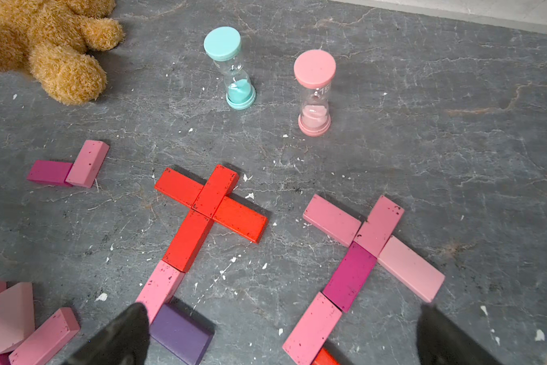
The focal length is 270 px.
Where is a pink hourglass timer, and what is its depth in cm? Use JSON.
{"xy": [315, 63], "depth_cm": 28.5}
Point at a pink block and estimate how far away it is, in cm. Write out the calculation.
Location: (54, 334)
Endpoints: (33, 333), (54, 355)
Apparent size = sqrt((54 - 33)^2 + (355 - 333)^2) = 30 px
Physical size: about 3.3 cm
Distance = focal length * physical size / apparent size = 270 * 3.3 / 30 = 29.7 cm
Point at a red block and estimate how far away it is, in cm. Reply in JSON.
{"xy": [183, 249], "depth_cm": 30.4}
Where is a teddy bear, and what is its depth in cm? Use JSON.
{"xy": [46, 23], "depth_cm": 41.9}
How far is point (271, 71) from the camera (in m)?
0.416
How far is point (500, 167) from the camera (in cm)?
31.9
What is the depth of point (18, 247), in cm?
34.2
